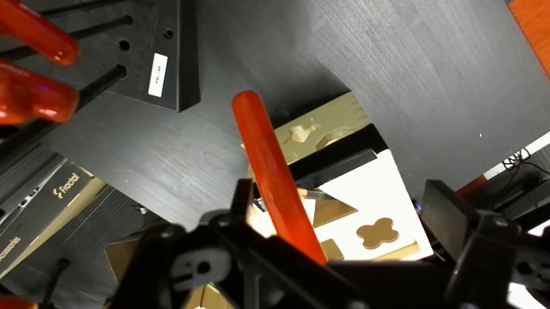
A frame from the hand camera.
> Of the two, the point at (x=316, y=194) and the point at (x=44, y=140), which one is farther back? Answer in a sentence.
It would be the point at (x=44, y=140).
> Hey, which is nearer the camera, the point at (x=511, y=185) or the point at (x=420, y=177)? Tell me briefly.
Closer: the point at (x=420, y=177)
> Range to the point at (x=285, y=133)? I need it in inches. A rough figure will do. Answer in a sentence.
Its depth is about 15 inches.
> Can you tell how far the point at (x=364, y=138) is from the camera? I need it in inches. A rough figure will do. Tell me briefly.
About 11 inches from the camera.
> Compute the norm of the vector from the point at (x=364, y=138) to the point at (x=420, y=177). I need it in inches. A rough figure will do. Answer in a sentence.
It's about 8 inches.
